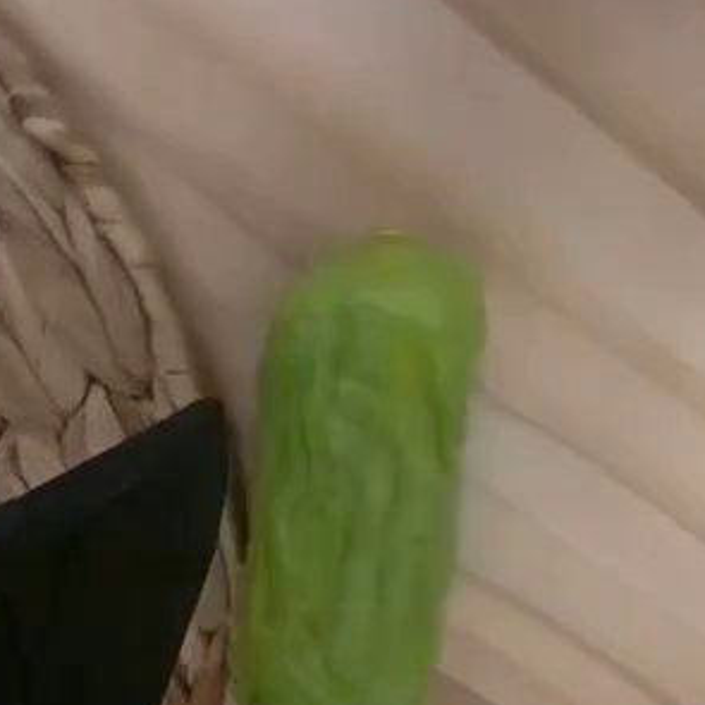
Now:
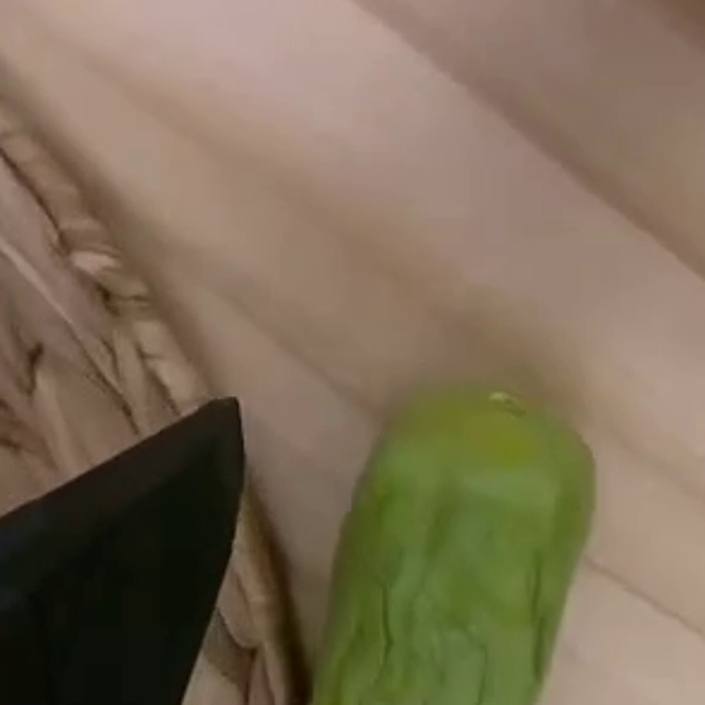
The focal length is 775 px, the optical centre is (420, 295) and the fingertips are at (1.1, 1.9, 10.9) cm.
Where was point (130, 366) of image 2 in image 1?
[82, 233]
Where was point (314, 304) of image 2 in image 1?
[258, 170]
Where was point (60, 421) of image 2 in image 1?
[16, 288]
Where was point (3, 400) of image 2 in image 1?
out of view
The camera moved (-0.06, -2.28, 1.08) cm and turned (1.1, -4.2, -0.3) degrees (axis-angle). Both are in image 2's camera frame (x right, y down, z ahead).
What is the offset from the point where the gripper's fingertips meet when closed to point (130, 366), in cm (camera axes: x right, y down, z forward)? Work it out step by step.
Same point in image 1: (82, 233)
Lens distortion: small
Corrected for the turn = (82, 233) rotated by (-1.1, 4.2, 0.3) degrees = (148, 248)
Shift in y = 248 - 366 = -118 px
Pixels from centre = 248 - 295 = -47 px
Depth = (focal length * move down - pixels from centre * move ahead) / shift = (775 * (-2.28) - (-47) * 1.08) / (-118) = (-1767 - (-50.76)) / (-118) = -1716.24 / (-118) = 14.5 cm
Right of the camera = (x - centre x) * depth / focal length = (130 - 420) * 14.5 / 775 = -5.4 cm
Down from the camera = (y - centre y) * depth / focal length = (366 - 295) * 14.5 / 775 = 1.3 cm
From the fingertips = (right, down, depth) - fingertips = (-5.4, 1.3, 14.5) - (1.1, 1.9, 10.9) = (-6.5, -0.6, 3.6) cm
If I closed now, would that point be between the fingertips? no
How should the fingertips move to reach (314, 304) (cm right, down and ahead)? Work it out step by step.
Same point in image 1: (258, 170)
Lens distortion: small
Corrected for the turn = (258, 170) rotated by (-1.1, 4.2, 0.3) degrees = (317, 186)
Shift in y = 186 - 304 = -118 px
Pixels from centre = 186 - 295 = -109 px
Depth = (focal length * move down - pixels from centre * move ahead) / shift = (775 * (-2.28) - (-109) * 1.08) / (-118) = (-1767 - (-117.72)) / (-118) = -1649.28 / (-118) = 14.0 cm
Right of the camera = (x - centre x) * depth / focal length = (314 - 420) * 14.0 / 775 = -1.9 cm
Down from the camera = (y - centre y) * depth / focal length = (304 - 295) * 14.0 / 775 = 0.2 cm
From the fingertips = (right, down, depth) - fingertips = (-1.9, 0.2, 14.0) - (1.1, 1.9, 10.9) = (-3.0, -1.7, 3.1) cm
If I closed now, would that point be between the fingertips? no
